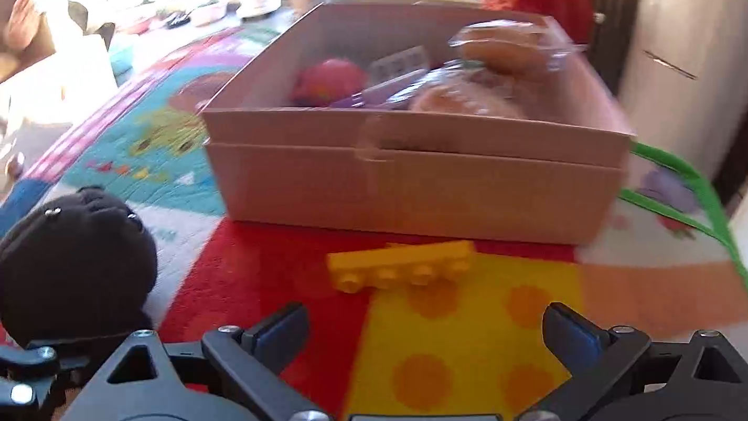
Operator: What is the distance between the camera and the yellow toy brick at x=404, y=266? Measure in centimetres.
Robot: Depth: 16.6 cm.
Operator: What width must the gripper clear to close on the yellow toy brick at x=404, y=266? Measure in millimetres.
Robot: Looks like 19 mm.
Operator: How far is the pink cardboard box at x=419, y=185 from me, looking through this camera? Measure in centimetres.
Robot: Estimated at 16.7 cm.
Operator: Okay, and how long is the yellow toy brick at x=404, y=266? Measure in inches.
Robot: Around 2.5 in long.
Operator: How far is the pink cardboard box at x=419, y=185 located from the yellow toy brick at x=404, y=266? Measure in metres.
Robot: roughly 0.035 m
